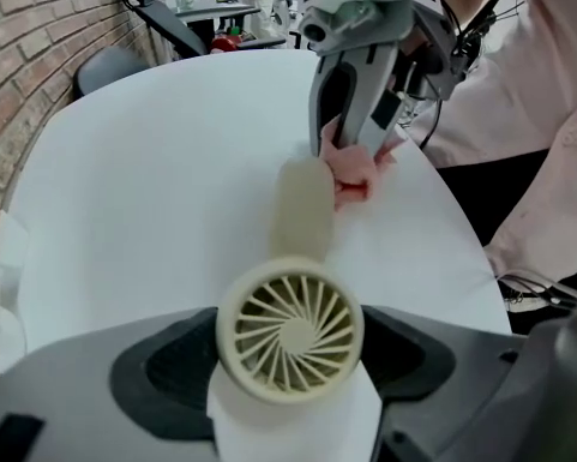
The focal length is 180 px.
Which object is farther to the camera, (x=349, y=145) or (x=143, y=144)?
(x=143, y=144)

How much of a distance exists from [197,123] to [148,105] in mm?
99

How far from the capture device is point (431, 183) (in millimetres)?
173

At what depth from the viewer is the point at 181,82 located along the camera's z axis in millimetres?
195

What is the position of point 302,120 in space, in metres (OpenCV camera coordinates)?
(0.017, -0.126, 0.184)

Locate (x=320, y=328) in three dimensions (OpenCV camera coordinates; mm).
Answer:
(16, 50, 86)

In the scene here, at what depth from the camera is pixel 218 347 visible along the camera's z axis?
0.267ft

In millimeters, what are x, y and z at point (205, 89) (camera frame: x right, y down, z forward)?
(-113, -191, 191)

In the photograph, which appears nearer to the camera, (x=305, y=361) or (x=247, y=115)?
(x=305, y=361)

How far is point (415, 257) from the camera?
0.457ft

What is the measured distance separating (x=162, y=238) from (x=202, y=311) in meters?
0.069

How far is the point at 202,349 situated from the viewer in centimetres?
7.5

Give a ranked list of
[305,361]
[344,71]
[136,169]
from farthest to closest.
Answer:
[136,169] > [344,71] > [305,361]

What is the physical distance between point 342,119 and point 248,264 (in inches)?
4.85

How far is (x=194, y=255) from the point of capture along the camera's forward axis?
120 millimetres

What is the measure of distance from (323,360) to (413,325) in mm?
46

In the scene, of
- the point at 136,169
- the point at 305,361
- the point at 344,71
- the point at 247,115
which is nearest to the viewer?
the point at 305,361

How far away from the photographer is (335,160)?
4.78 inches

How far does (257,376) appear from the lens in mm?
78

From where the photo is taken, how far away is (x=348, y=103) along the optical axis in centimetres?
10.5

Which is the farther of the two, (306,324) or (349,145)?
(349,145)

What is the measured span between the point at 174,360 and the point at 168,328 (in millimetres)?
14

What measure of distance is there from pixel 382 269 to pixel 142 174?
0.739 ft
